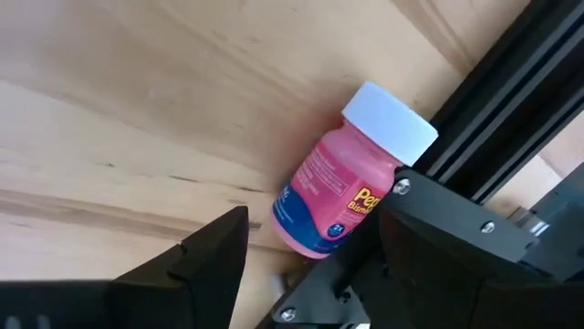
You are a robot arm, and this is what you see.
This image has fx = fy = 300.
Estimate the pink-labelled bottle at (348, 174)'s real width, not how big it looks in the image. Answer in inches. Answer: approximately 1.5 in
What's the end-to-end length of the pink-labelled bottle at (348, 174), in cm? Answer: approximately 7.7 cm
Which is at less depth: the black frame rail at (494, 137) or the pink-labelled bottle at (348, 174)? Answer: the pink-labelled bottle
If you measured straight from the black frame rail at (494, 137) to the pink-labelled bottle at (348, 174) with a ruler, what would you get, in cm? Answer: approximately 10.4 cm
